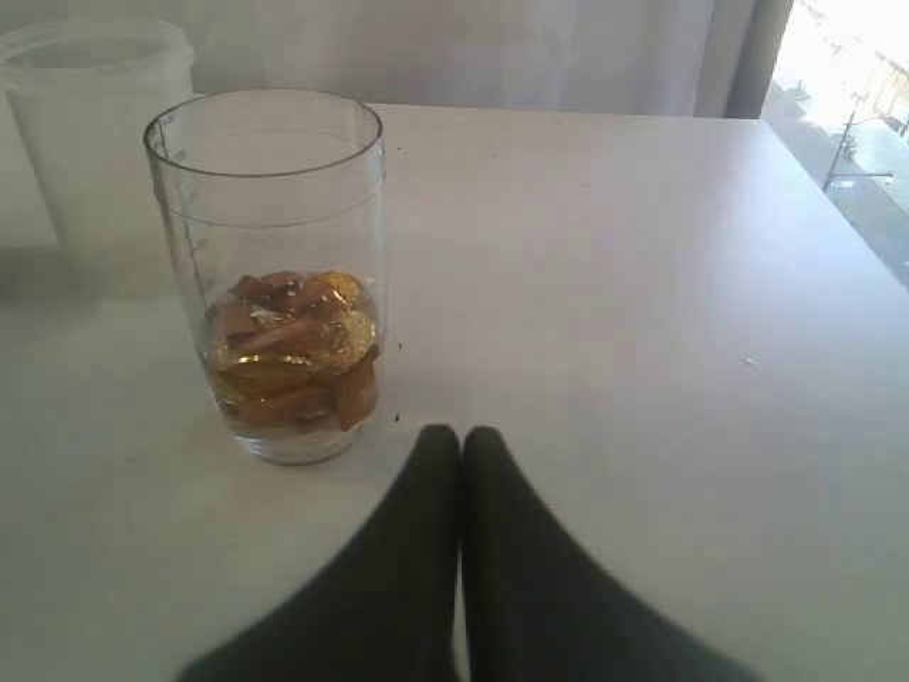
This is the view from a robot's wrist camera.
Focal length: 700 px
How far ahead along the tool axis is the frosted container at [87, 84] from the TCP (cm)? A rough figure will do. About 27 cm, forward only.
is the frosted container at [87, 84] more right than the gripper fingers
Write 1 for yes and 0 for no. 0
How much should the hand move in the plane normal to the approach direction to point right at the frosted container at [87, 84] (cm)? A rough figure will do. Shift 18 cm to the left and 6 cm up.
